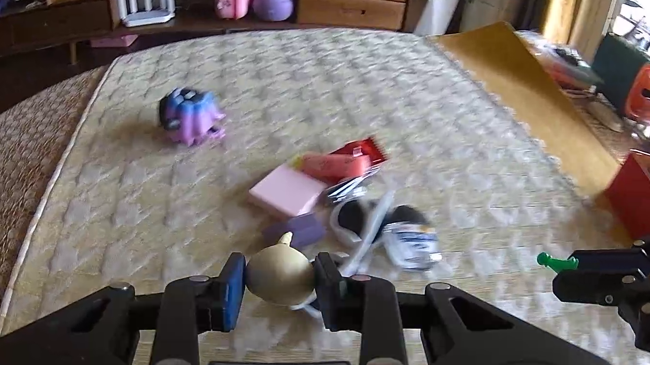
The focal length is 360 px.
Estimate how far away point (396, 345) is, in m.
0.066
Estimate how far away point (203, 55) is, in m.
0.473
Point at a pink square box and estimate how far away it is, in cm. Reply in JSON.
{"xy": [287, 192], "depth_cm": 27.2}
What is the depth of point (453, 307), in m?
0.079
